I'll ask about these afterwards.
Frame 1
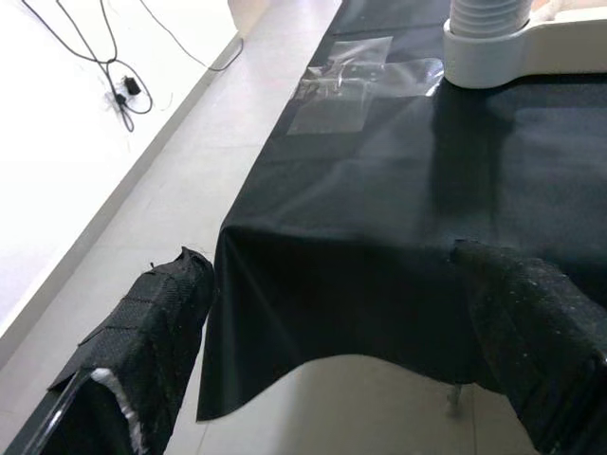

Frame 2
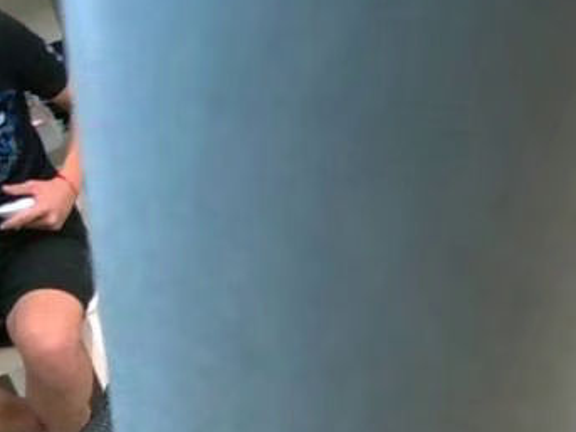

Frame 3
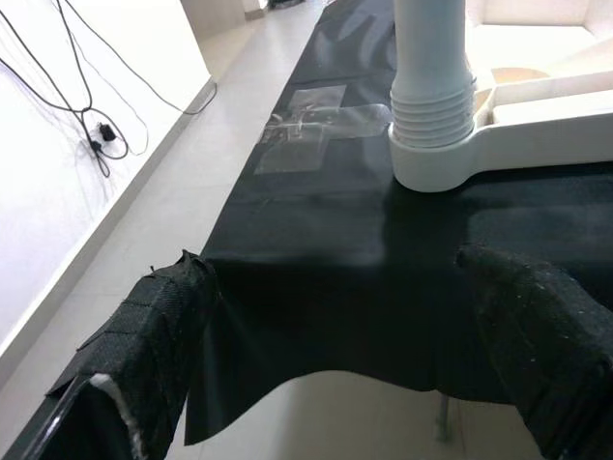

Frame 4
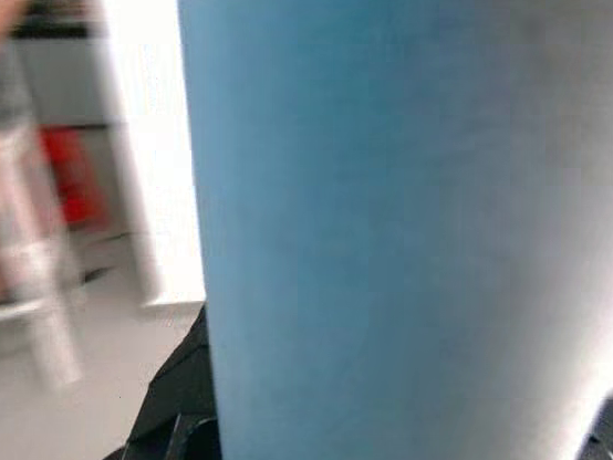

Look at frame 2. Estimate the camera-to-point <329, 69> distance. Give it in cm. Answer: I'd say 4.5 centimetres.
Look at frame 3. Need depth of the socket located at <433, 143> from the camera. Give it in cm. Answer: 21.6 centimetres from the camera.
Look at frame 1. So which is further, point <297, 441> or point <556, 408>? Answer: Point <297, 441> is further.
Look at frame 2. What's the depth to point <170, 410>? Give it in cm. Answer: Its depth is about 5.8 centimetres.
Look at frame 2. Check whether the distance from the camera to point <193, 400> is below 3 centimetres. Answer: No.
